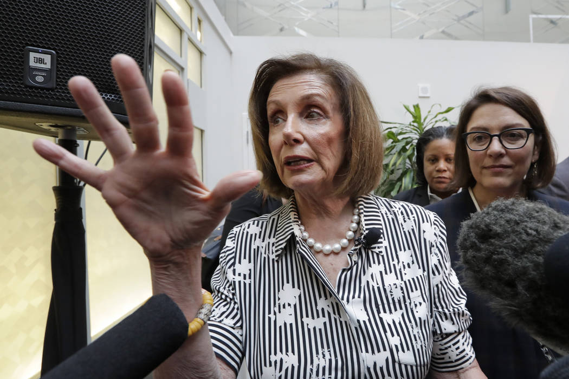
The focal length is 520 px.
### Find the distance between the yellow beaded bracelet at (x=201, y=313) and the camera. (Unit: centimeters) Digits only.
56.5

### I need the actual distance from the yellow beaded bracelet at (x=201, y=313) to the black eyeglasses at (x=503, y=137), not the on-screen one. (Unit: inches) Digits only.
26.5

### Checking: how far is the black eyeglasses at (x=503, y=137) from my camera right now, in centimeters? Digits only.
95.7

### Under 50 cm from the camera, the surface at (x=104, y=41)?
no

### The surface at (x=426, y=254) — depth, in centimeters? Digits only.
77.7

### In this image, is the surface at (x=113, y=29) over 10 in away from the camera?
yes

